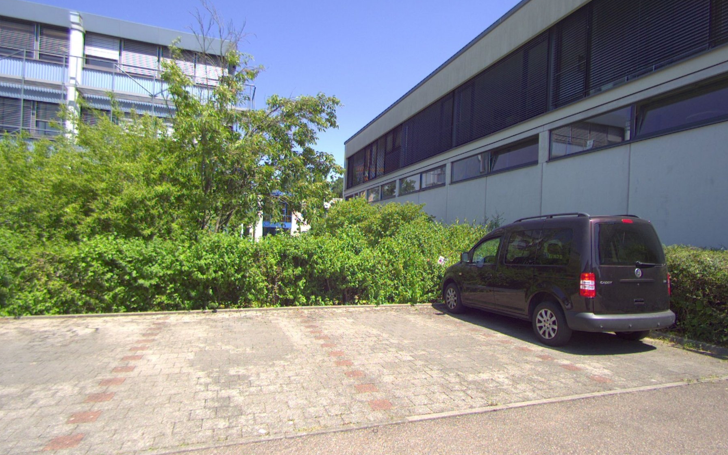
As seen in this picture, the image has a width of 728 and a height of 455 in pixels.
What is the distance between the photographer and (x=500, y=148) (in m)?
15.3

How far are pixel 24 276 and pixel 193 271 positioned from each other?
9.67ft

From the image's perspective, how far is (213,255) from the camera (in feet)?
25.1

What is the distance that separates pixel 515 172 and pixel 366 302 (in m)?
7.98

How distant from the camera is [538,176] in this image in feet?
41.5

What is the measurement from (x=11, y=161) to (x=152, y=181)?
103 inches

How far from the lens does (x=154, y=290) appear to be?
297 inches

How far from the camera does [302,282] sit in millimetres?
8365

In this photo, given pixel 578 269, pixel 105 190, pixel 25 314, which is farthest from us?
pixel 105 190

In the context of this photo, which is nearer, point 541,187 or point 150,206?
point 150,206

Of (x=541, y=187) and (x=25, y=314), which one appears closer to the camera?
(x=25, y=314)

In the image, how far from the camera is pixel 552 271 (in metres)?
5.77

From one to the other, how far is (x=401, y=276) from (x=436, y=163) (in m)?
10.9

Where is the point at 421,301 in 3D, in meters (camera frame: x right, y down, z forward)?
(1.29, 1.58, 8.88)

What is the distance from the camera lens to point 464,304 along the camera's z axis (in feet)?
28.9

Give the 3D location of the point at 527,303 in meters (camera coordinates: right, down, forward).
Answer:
(2.51, 1.12, 6.11)

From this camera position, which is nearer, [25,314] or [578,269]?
[578,269]

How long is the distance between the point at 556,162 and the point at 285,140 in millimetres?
8094

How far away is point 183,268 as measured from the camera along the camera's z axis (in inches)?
297

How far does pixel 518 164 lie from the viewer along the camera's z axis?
534 inches

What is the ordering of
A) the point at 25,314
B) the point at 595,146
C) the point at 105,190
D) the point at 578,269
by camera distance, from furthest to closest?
the point at 595,146 → the point at 105,190 → the point at 25,314 → the point at 578,269

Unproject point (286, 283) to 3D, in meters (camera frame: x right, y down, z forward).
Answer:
(-1.62, 1.13, 8.39)

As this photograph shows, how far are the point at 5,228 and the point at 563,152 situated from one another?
1379 cm
